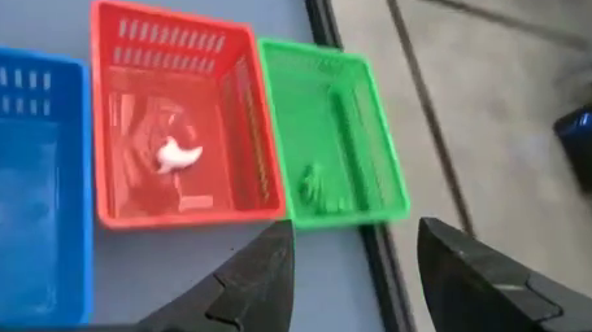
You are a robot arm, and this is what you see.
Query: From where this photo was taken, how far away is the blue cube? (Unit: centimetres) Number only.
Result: No blue cube in view
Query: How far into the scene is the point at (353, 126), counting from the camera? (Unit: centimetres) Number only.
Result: 39
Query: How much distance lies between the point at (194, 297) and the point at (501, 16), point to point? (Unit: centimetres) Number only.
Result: 310
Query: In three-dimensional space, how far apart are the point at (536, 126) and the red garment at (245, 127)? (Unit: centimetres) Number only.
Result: No red garment in view
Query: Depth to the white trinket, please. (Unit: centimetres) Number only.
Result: 31
